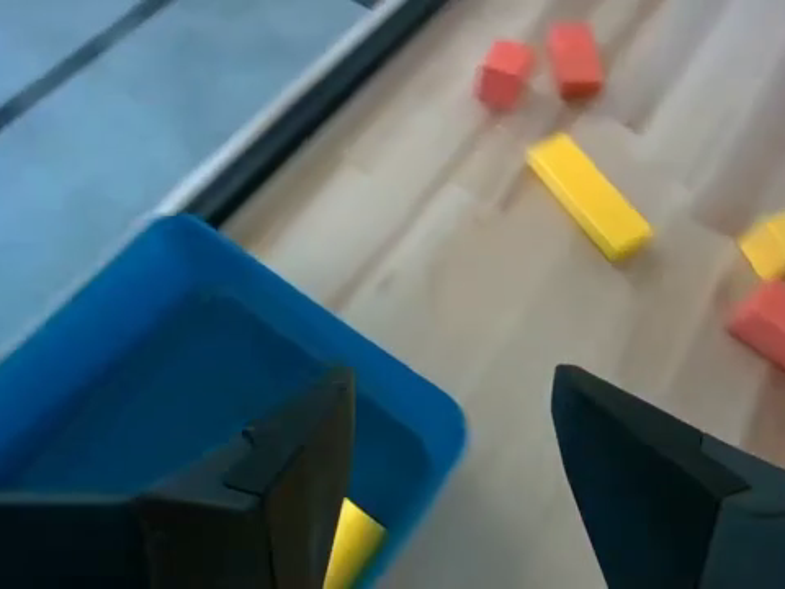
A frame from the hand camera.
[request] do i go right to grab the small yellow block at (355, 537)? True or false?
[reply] False.
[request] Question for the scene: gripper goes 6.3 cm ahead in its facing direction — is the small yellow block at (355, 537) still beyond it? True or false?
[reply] True.
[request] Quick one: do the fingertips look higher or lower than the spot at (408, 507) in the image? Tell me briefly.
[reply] In the image, the fingertips appear higher than the spot at (408, 507).
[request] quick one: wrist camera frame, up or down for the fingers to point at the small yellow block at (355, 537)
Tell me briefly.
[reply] Down, in the camera frame.
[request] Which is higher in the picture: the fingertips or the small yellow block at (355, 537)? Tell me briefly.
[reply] In the picture, the fingertips appear higher than the small yellow block at (355, 537).
